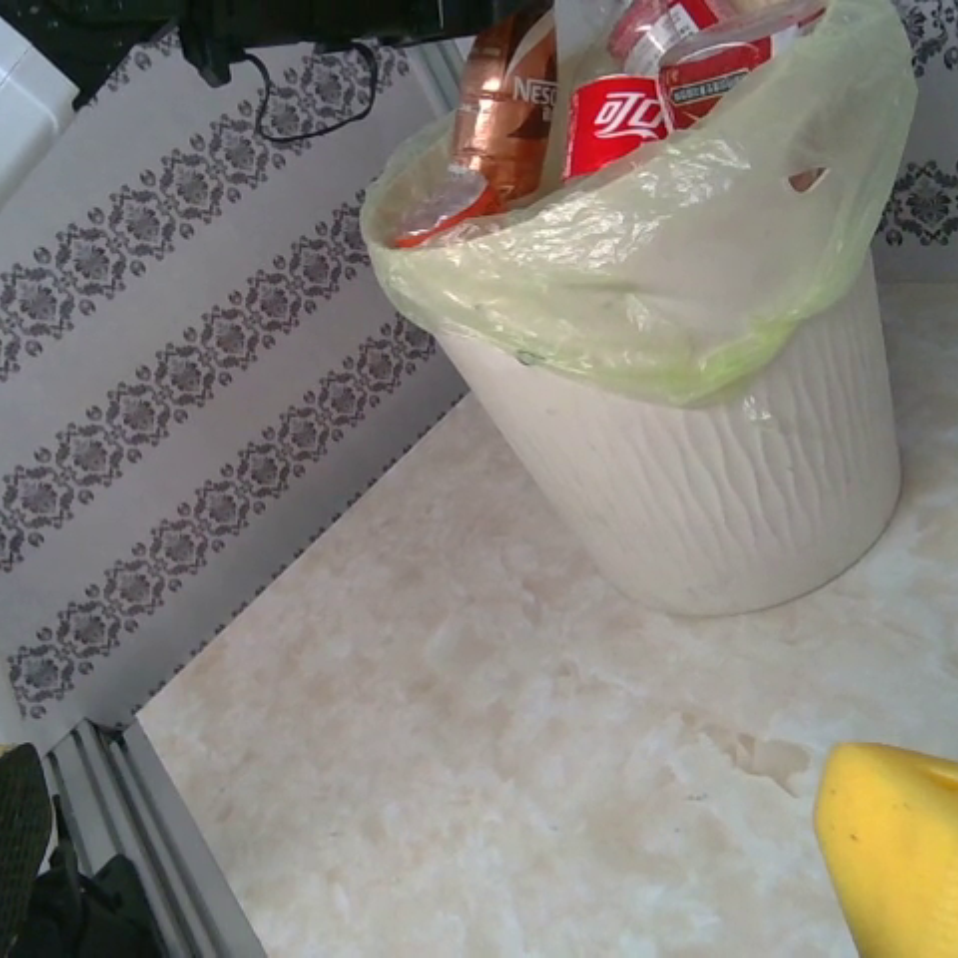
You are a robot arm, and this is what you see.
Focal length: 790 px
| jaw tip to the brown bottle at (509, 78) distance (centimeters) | 38.9 |
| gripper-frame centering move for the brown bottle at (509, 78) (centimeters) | 4.3 to the right; 8.7 up |
